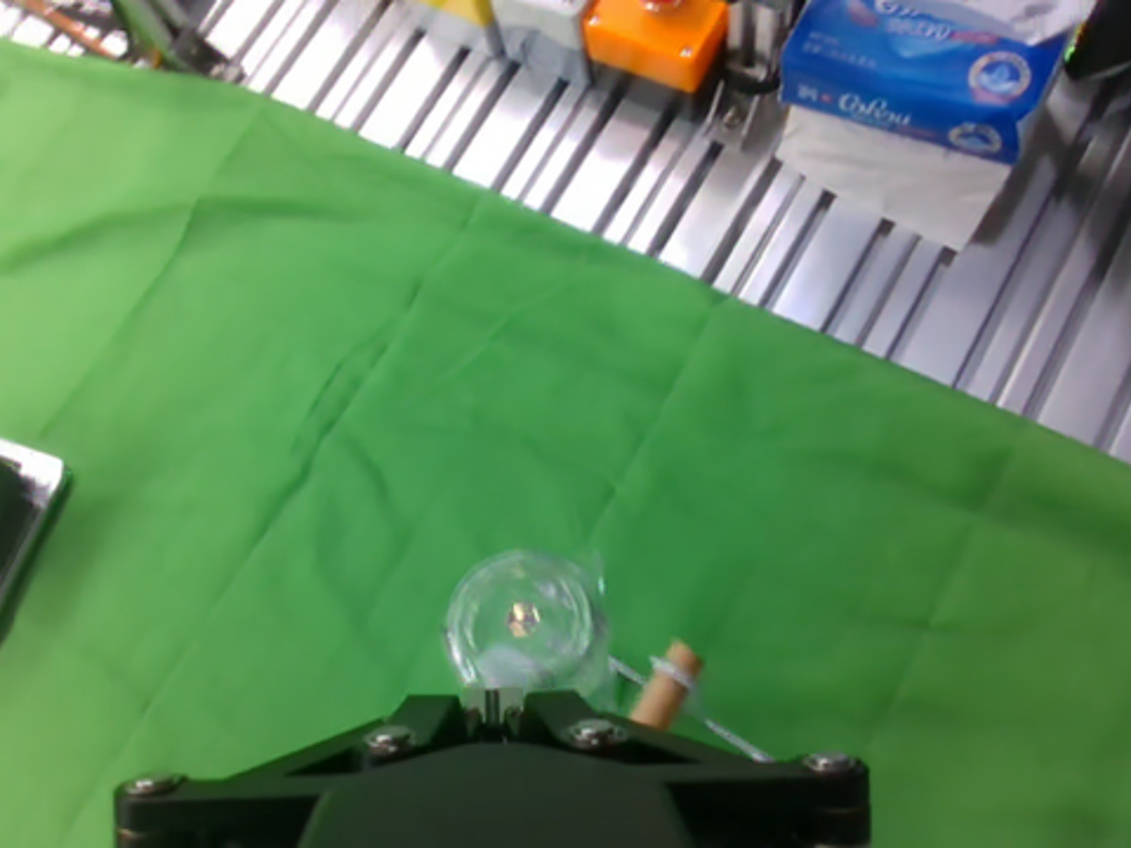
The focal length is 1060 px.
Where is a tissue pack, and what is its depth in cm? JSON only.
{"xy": [931, 81], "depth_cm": 57.9}
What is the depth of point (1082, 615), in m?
0.550
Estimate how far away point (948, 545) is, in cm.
57.5
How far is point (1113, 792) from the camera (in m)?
0.521
